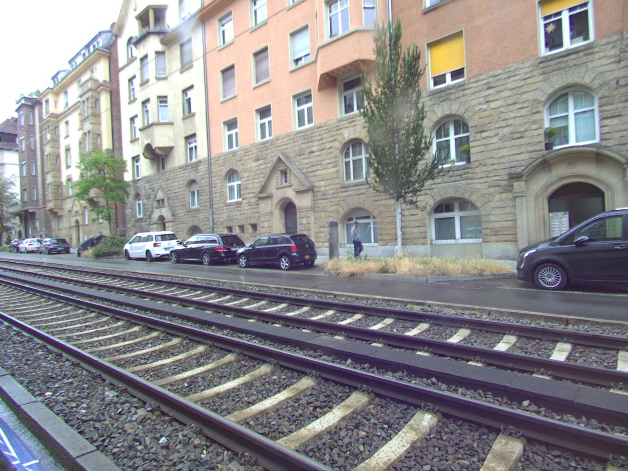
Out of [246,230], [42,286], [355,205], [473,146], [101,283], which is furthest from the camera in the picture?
[246,230]

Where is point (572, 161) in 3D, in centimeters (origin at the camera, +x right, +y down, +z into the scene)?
(857, -239, 1310)

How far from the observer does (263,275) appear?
14.5 m

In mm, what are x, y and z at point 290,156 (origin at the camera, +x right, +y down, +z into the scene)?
(-1307, -4210, 21366)

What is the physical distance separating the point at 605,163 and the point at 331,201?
11.0 metres

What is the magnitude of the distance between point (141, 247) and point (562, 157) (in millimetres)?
20815

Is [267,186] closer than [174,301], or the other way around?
[174,301]

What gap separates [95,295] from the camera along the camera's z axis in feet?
32.3

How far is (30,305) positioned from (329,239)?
1062 cm

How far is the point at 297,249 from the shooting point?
15.3 m

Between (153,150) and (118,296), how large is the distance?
72.2ft

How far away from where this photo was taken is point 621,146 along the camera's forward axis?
1225 cm

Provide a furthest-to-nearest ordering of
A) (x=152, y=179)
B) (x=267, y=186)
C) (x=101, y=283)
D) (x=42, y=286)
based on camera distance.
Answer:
(x=152, y=179)
(x=267, y=186)
(x=101, y=283)
(x=42, y=286)

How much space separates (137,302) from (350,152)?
1321 centimetres

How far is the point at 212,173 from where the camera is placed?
25987mm

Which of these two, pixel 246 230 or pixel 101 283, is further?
pixel 246 230

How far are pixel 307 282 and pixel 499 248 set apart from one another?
24.8 feet

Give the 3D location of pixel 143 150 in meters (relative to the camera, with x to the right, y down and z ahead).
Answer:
(-13.20, -6.37, 30.06)

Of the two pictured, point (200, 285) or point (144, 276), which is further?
point (144, 276)

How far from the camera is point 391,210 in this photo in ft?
57.4

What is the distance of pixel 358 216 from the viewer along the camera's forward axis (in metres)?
19.2

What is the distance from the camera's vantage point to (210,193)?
85.5 ft

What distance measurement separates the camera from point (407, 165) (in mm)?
12547
